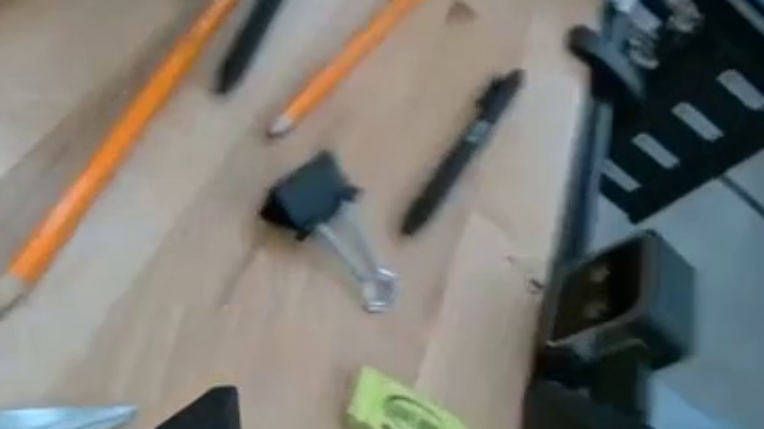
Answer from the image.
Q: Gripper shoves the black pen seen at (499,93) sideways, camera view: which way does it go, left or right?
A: right
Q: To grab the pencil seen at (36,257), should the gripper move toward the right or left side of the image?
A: left
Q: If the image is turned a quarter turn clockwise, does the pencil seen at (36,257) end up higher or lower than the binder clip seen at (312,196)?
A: higher
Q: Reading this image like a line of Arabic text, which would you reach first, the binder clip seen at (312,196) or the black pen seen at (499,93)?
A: the black pen
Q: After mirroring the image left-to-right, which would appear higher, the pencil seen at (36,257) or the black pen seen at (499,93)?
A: the black pen
